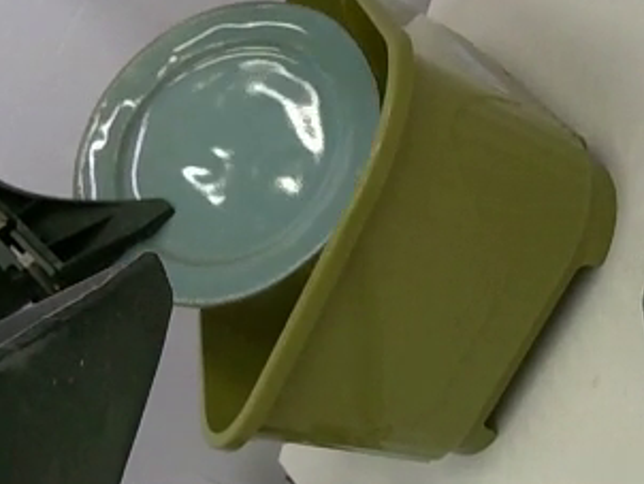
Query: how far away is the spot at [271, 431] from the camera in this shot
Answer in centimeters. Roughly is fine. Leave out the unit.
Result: 48
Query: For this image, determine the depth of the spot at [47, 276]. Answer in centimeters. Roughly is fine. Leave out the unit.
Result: 52
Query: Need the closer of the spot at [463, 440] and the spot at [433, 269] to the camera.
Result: spot at [433, 269]
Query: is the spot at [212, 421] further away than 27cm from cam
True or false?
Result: True
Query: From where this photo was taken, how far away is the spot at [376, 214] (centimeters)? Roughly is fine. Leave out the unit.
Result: 42
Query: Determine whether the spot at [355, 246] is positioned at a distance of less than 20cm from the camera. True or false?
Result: False
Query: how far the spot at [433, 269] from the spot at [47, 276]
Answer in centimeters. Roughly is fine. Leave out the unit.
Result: 23
